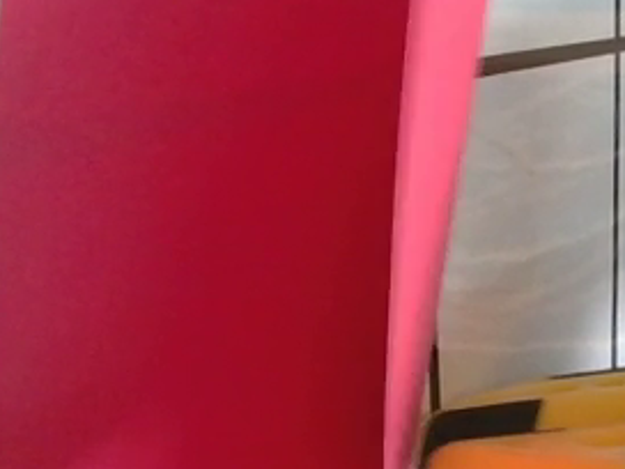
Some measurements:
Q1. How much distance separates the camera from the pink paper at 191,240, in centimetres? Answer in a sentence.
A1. Relative to the camera, the pink paper at 191,240 sits at a depth of 12 cm.

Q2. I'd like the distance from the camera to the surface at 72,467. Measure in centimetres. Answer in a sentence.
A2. The distance from the camera to the surface at 72,467 is 11 cm.

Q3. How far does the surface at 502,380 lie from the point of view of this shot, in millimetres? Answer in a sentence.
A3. From the lens, the surface at 502,380 is about 202 mm away.

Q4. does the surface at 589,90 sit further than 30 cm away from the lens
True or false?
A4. False.

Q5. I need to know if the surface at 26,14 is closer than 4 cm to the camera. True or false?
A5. False.

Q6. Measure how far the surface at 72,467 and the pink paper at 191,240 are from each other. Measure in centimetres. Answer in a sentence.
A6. The pink paper at 191,240 lies at a distance from the surface at 72,467 of about 3 cm.

